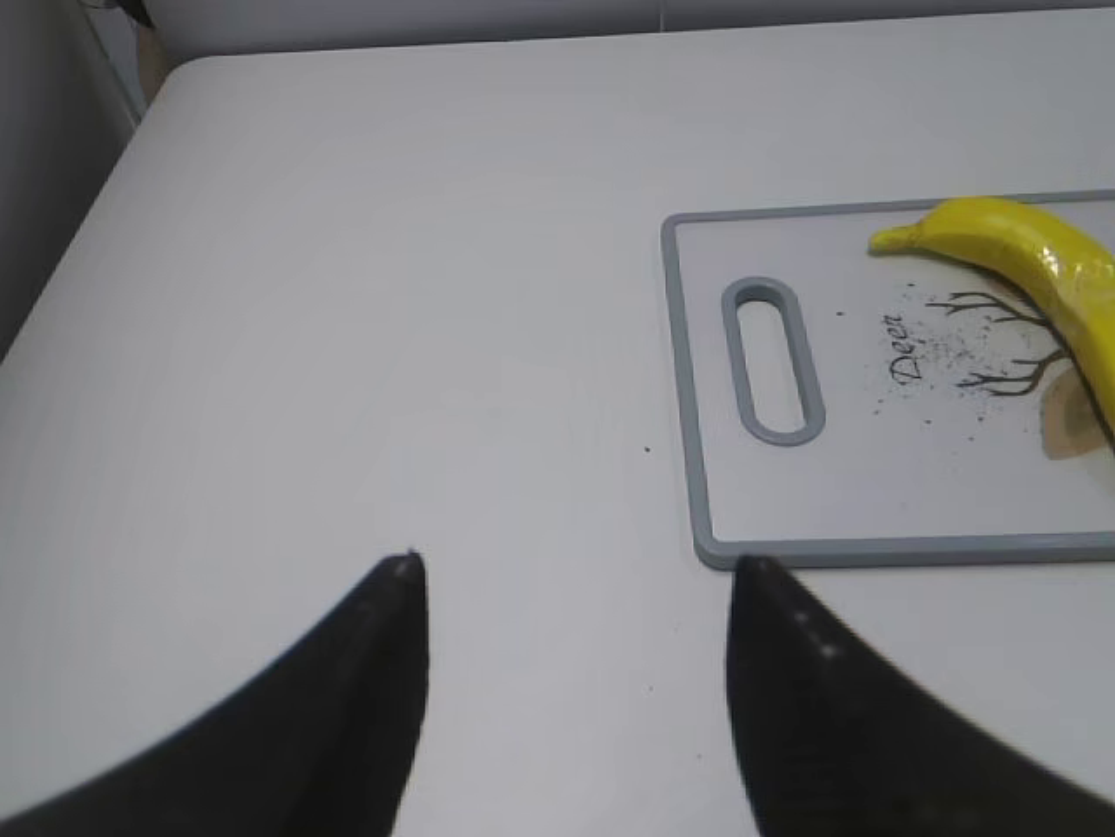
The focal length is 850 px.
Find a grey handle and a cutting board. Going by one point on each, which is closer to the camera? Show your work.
Grey handle: pixel (756, 288), depth ≈ 47.0 cm
Cutting board: pixel (908, 422), depth ≈ 40.7 cm
Depths: 40.7 < 47.0
Closer: cutting board
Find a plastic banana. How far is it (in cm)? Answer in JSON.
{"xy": [1004, 236], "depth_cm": 44.2}
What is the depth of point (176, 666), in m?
0.360
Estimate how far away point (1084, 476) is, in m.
0.383
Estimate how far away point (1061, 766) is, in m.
0.314
